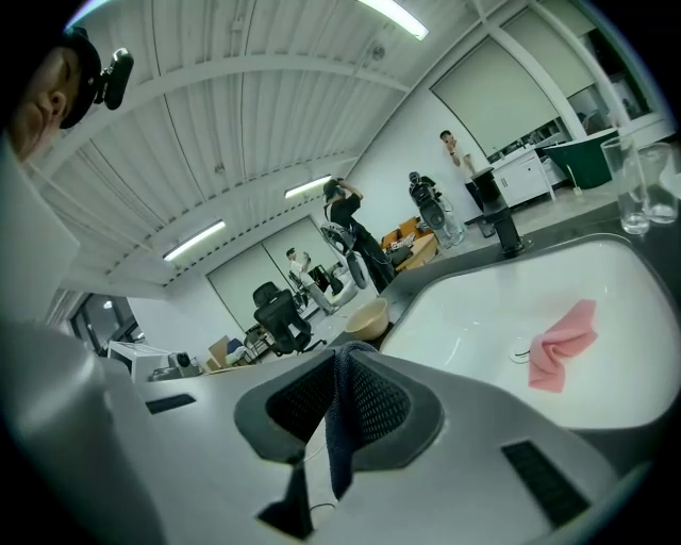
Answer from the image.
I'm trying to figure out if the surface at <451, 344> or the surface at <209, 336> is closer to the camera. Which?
The surface at <451, 344>
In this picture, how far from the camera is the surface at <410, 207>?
About 340 cm
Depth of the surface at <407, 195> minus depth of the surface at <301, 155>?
About 71 cm
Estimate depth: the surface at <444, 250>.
About 247 cm
